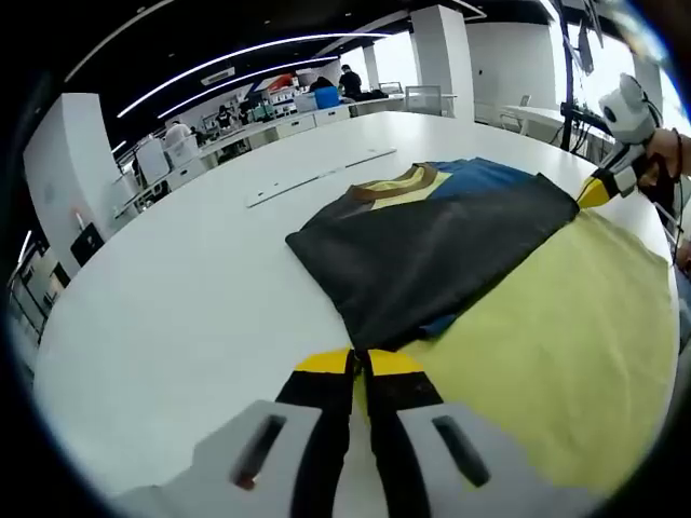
In terms of depth, which comes first from the camera: point (473, 101) or the flat pale strip near (319, 178)? -> flat pale strip near (319, 178)
Measure how far point (378, 161) and the flat pale strip near (319, 178) are from each other. Give it in centimeters. Roughly is fine. Digits only. -> 11
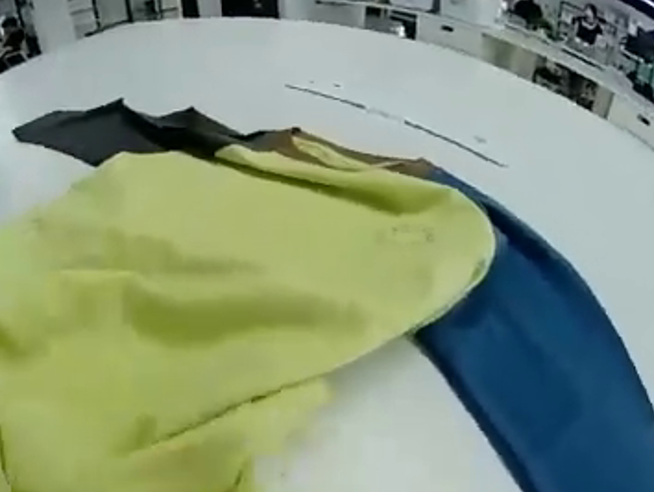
In terms of depth, which comes first from the camera: the yellow garment near (167, 307) or the white round table near (425, 476)? -> white round table
Measure how far the white round table near (425, 476) and point (342, 369) are from each other. Give it in centimeters. Roughly is fine. Digits only. -> 6
